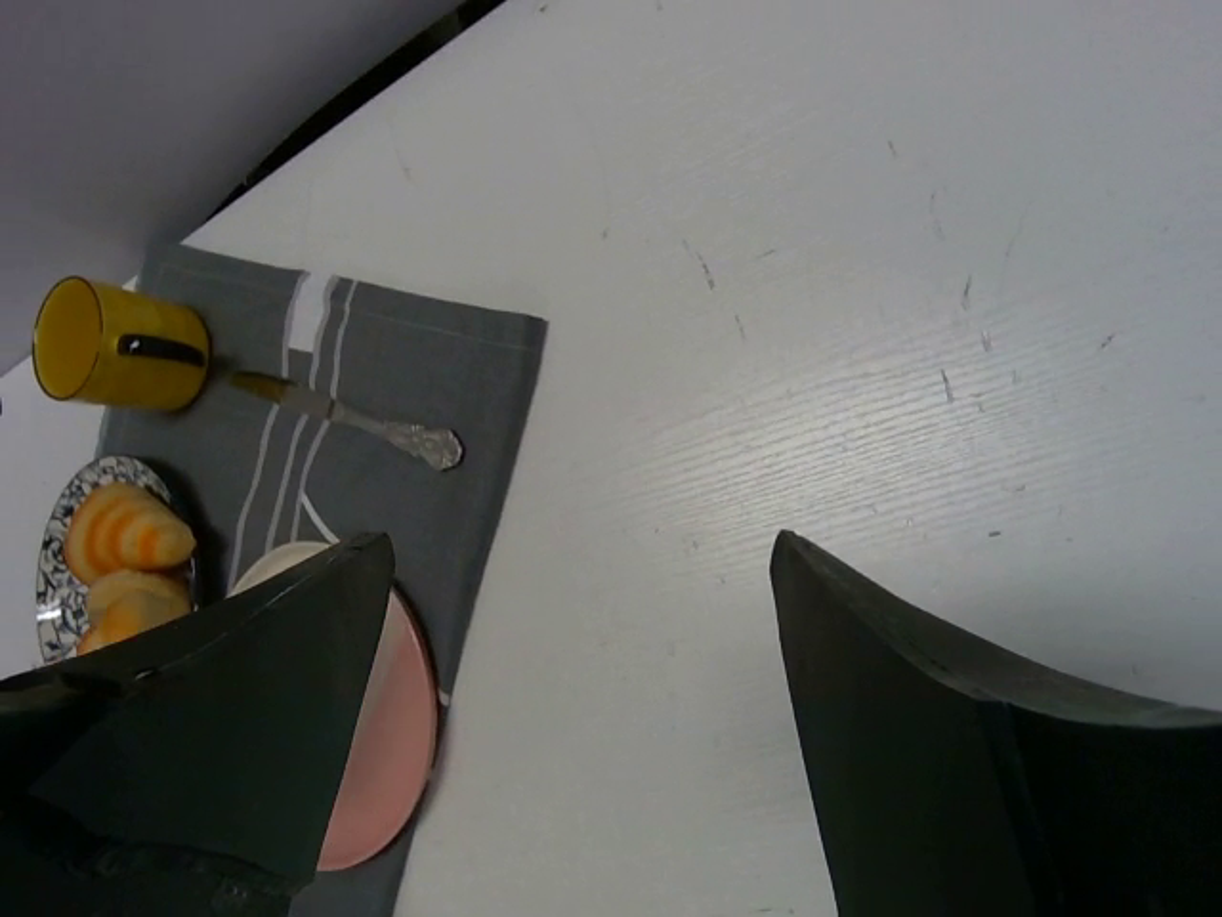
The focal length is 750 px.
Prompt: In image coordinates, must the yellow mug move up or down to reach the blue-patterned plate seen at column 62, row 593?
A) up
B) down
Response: B) down

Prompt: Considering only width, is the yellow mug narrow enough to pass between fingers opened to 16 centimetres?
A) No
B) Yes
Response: B) Yes

